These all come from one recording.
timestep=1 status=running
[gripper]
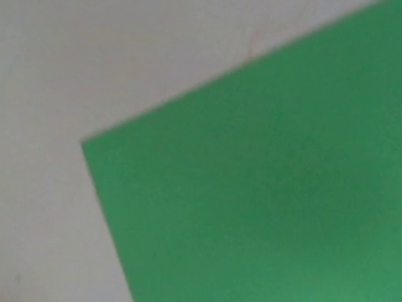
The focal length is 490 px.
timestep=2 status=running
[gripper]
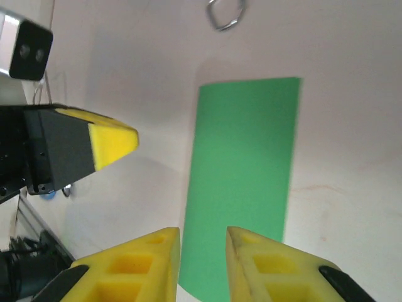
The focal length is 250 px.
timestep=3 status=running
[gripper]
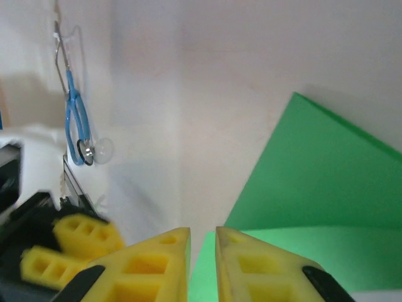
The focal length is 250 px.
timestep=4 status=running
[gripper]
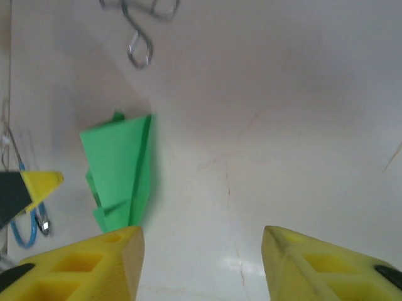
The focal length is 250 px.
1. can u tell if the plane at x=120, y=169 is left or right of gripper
Left.
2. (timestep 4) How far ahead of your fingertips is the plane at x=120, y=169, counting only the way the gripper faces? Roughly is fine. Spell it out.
Eighteen centimetres.
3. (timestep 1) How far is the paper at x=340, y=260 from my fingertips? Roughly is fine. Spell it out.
Ten centimetres.
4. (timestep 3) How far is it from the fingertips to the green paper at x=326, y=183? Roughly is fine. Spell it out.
Six centimetres.
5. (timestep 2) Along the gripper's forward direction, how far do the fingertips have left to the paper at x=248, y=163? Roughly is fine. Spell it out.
Eleven centimetres.
